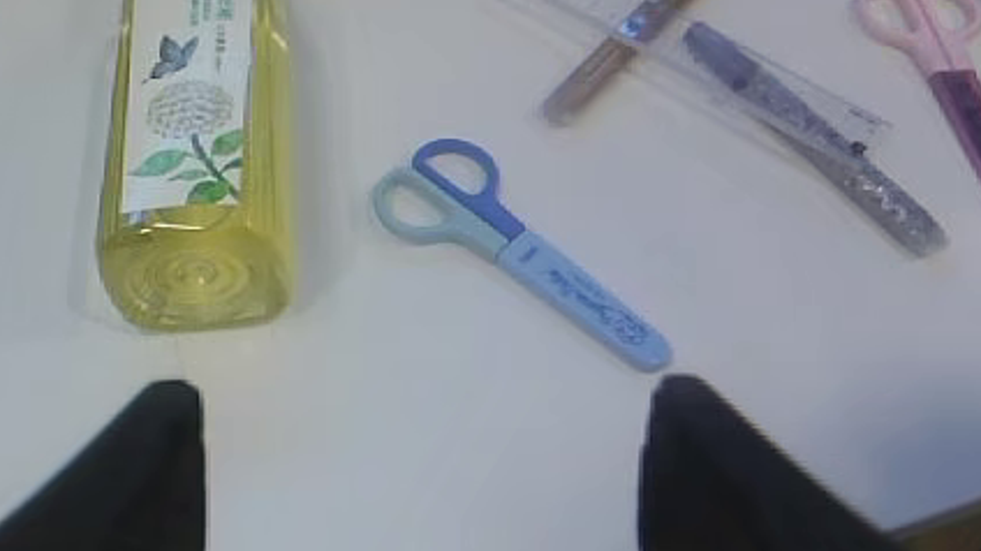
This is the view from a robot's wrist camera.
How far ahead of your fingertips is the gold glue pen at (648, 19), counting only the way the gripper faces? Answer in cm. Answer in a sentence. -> Depth-wise, along the approach, the gold glue pen at (648, 19) lies in front of the fingers by 37.2 cm.
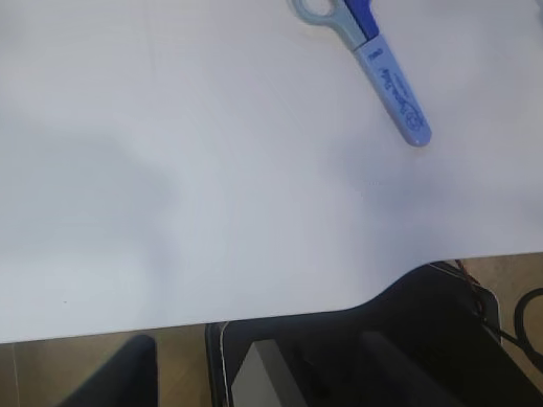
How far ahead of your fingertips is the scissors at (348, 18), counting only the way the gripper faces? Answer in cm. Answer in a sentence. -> Depth-wise, along the approach, the scissors at (348, 18) lies in front of the fingers by 22.1 cm.
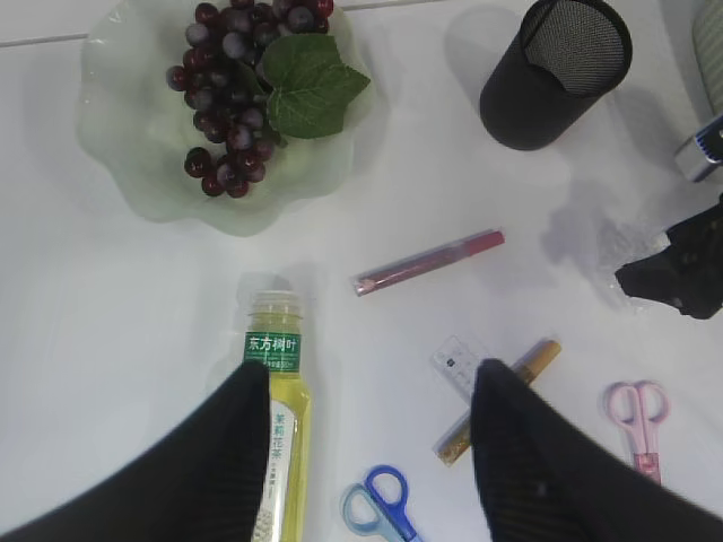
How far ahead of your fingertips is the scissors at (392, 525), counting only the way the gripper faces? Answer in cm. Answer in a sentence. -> Depth-wise, along the approach, the scissors at (392, 525) lies in front of the fingers by 21.5 cm.
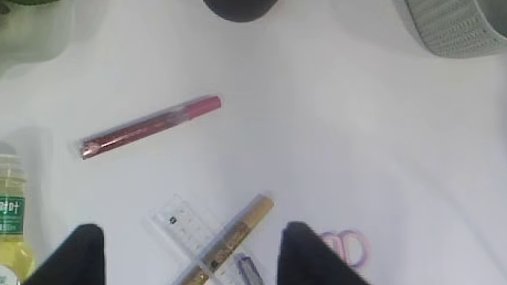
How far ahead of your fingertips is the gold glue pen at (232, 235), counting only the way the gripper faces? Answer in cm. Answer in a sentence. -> Depth-wise, along the approach, the gold glue pen at (232, 235) lies in front of the fingers by 29.6 cm.
